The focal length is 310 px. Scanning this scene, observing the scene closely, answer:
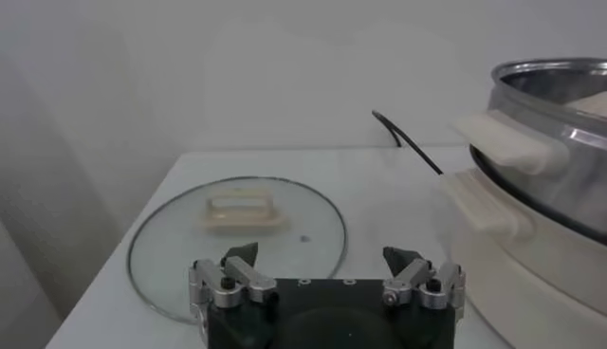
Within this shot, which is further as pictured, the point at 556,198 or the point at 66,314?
the point at 66,314

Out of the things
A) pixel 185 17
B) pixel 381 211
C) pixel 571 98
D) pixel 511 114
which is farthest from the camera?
pixel 185 17

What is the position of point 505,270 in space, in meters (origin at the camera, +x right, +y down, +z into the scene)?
(0.180, 0.085, 0.279)

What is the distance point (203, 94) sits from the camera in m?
0.59

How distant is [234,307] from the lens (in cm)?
14.7

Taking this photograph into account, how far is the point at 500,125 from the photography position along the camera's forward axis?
0.25 meters

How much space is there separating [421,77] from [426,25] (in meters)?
0.09

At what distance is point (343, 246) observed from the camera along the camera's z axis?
408mm

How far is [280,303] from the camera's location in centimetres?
14.9

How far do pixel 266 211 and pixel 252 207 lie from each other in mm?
20

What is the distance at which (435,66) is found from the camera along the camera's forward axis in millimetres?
581

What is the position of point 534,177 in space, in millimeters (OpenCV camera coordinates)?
(172, 1, 231)

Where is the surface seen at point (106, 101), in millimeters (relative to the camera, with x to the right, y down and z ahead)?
(-380, -143, 592)

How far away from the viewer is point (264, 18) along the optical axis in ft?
1.74

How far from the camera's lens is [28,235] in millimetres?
738

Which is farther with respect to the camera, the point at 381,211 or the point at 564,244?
the point at 381,211

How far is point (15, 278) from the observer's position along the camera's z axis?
1.903ft

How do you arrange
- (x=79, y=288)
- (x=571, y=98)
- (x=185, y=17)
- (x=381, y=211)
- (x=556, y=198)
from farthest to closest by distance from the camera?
(x=79, y=288)
(x=185, y=17)
(x=381, y=211)
(x=571, y=98)
(x=556, y=198)

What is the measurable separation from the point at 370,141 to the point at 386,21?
0.752 ft

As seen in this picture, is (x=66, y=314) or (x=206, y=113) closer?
(x=206, y=113)

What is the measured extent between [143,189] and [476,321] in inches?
26.09

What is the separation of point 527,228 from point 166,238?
39.9 centimetres

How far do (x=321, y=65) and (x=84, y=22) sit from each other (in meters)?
0.41
